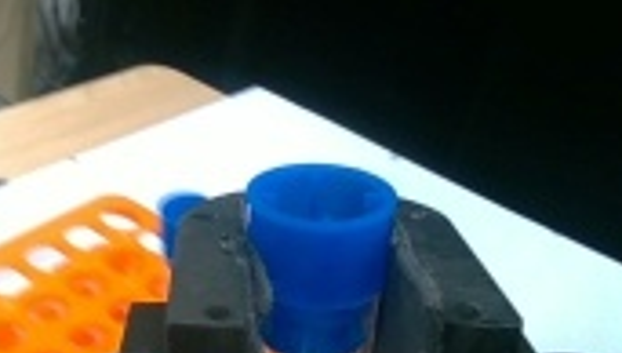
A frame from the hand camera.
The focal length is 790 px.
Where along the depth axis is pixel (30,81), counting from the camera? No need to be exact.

Approx. 182 cm.

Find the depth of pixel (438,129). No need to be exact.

Approx. 123 cm.

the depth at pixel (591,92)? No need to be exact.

Approx. 109 cm.

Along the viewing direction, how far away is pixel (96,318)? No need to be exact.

Approx. 29 cm.

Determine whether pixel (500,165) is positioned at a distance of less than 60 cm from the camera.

No.

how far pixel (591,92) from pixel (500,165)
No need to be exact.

Approx. 16 cm.

